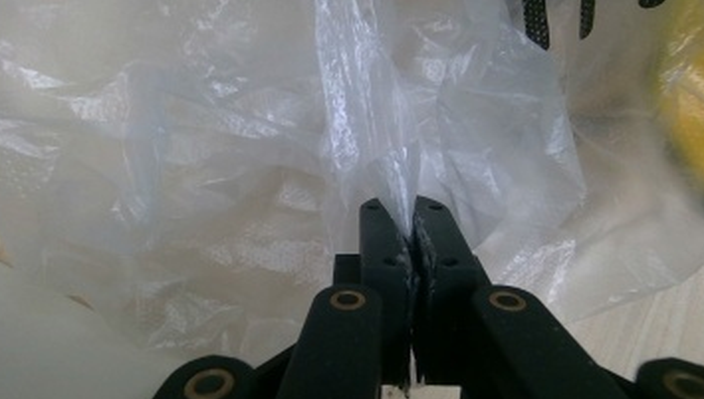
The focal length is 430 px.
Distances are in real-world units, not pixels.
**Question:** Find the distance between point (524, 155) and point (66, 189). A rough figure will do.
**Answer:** approx. 14 cm

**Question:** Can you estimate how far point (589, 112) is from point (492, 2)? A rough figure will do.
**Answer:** approx. 4 cm

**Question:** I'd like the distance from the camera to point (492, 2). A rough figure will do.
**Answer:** approx. 12 cm

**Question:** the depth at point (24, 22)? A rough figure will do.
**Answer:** approx. 14 cm

